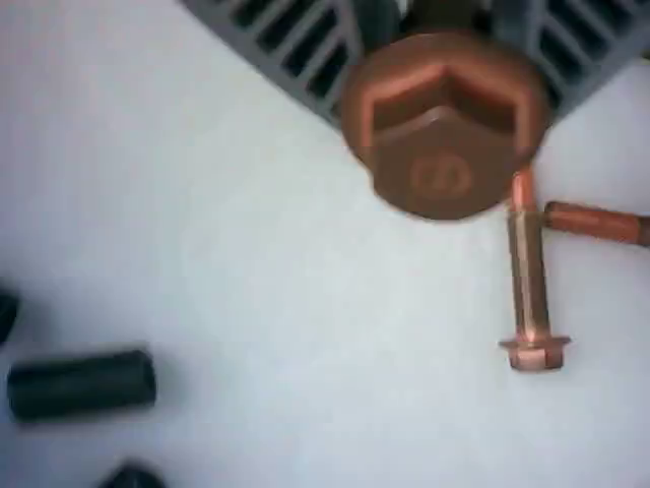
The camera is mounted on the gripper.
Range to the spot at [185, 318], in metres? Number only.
0.292
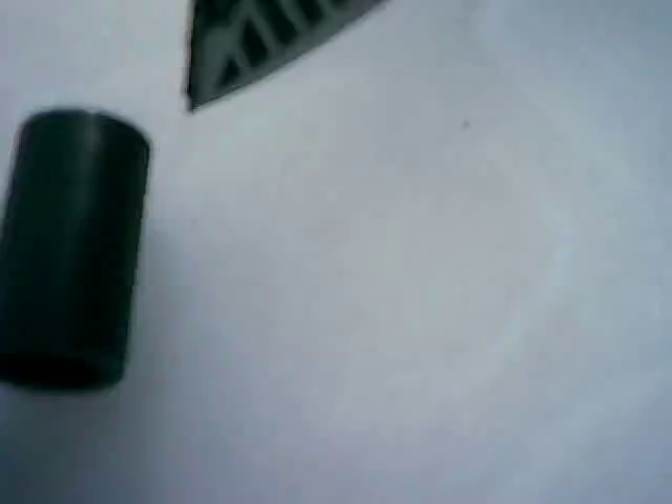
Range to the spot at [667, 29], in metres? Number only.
0.148
